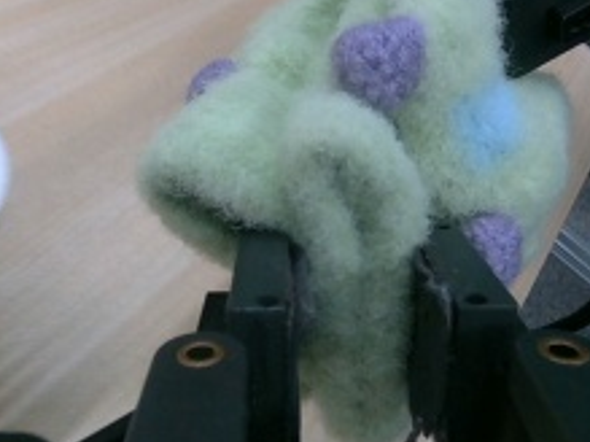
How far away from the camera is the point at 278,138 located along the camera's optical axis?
90 millimetres

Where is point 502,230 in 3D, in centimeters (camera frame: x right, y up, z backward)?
(3.4, -0.2, -9.6)

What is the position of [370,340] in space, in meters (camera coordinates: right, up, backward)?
(0.012, -0.019, -0.095)

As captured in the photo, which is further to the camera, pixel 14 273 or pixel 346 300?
pixel 14 273

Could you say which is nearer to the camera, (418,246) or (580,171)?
(418,246)

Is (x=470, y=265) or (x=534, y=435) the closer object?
(x=534, y=435)

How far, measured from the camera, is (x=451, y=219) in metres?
0.096

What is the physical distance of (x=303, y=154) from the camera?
85 mm

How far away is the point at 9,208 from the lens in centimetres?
19.1

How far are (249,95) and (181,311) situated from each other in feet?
0.380

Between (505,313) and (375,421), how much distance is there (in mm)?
37

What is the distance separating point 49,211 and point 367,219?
14.2 cm

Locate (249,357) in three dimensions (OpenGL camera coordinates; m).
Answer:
(-0.006, -0.017, -0.075)

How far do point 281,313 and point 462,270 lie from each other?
1.06 inches

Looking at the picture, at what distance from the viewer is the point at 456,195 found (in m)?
0.095

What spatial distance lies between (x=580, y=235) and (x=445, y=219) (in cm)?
145.9

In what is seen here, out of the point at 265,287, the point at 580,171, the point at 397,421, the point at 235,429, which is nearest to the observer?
the point at 235,429

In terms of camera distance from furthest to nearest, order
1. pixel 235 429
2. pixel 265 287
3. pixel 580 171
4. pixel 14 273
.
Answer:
1. pixel 580 171
2. pixel 14 273
3. pixel 265 287
4. pixel 235 429

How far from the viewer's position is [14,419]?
0.529 feet

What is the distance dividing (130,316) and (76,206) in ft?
0.144

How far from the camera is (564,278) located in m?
1.301

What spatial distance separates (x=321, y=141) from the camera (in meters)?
0.084

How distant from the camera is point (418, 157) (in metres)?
0.093
